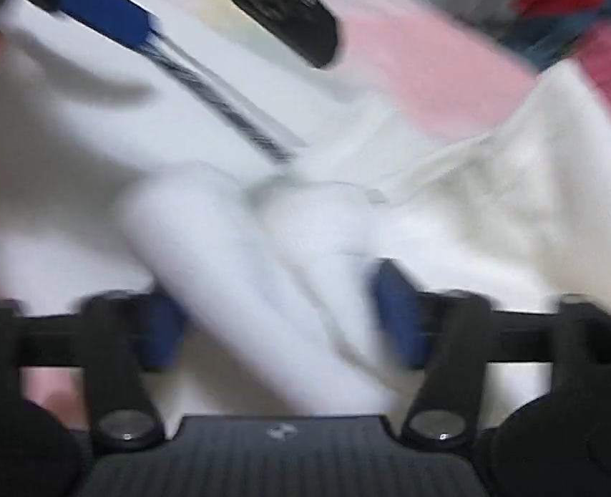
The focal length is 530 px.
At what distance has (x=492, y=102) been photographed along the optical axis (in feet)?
1.585

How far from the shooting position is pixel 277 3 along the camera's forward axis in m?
0.140

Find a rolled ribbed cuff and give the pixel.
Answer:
(232, 266)

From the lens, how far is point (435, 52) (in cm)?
51.1

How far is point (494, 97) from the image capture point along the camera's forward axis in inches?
19.37

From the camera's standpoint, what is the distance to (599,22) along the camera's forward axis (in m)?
1.166

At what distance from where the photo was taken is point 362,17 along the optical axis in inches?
20.14

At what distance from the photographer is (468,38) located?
1.841 feet
